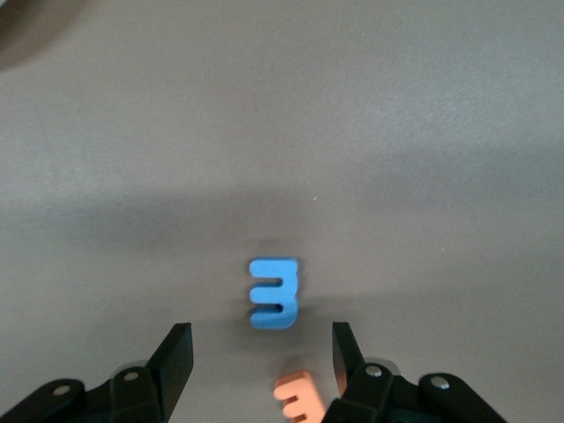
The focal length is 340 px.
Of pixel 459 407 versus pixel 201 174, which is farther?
pixel 201 174

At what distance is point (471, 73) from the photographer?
0.542 ft

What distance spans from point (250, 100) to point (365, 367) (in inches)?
5.07

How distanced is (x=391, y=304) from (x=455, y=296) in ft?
0.110

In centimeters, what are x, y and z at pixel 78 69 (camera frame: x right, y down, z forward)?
(-10.3, -7.2, 17.0)

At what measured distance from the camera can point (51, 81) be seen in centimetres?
17.0

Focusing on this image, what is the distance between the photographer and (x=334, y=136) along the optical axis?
0.559 feet

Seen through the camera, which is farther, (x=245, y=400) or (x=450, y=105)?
(x=245, y=400)

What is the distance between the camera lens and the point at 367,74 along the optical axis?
0.547ft

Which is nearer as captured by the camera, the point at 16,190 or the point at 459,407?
the point at 459,407

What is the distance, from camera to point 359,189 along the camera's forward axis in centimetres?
17.3

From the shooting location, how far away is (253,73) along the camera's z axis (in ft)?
0.551

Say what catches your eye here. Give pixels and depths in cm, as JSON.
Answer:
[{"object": "orange letter", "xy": [299, 395], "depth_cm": 17.9}]

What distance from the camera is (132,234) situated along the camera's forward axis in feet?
0.587

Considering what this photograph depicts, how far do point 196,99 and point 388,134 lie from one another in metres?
0.097

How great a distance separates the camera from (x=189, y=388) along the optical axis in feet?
0.618

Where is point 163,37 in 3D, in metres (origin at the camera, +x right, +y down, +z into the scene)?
(-0.060, -0.087, 0.167)

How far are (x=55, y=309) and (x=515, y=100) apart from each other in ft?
0.862
